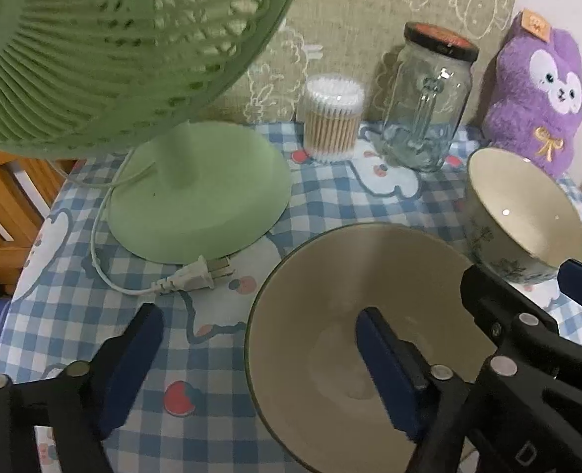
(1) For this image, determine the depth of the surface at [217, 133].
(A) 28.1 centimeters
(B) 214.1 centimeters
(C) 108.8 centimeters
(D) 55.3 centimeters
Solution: (A)
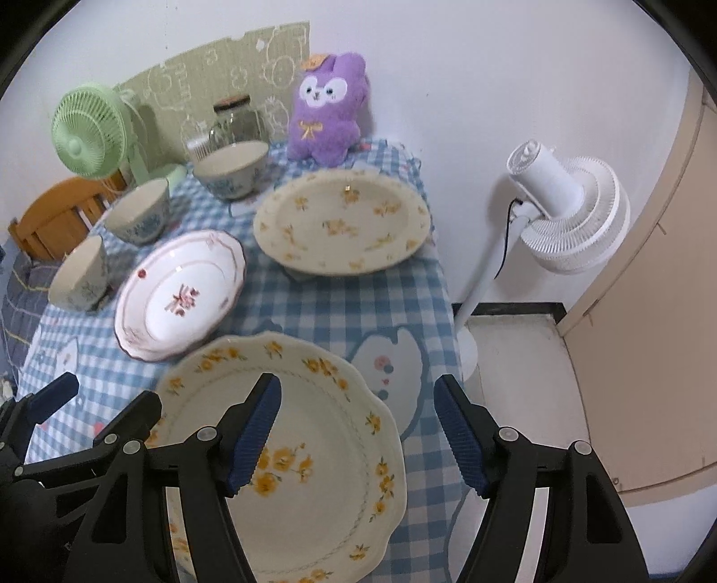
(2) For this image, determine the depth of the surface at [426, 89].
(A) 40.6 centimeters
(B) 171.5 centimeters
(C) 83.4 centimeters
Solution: (A)
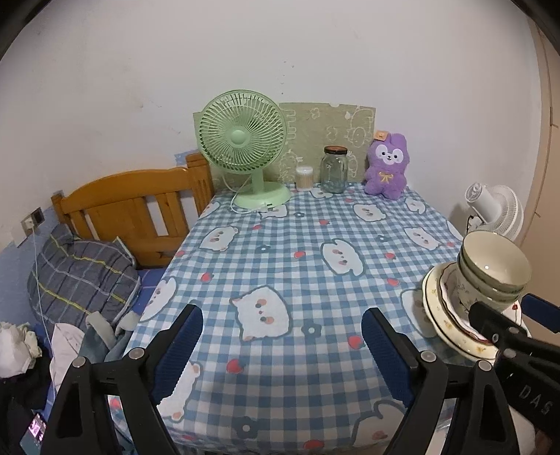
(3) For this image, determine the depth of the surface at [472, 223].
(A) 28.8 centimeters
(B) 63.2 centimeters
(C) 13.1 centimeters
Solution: (B)
